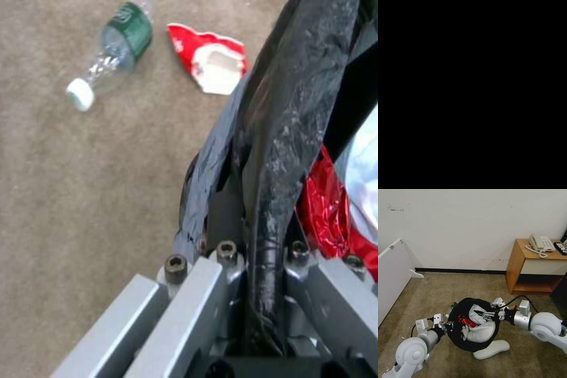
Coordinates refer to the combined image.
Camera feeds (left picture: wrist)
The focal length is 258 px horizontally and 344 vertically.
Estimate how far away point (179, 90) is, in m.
0.482
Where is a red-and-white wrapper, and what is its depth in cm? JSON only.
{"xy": [209, 56], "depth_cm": 47.8}
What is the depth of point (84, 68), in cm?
40.5
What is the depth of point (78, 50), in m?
0.406
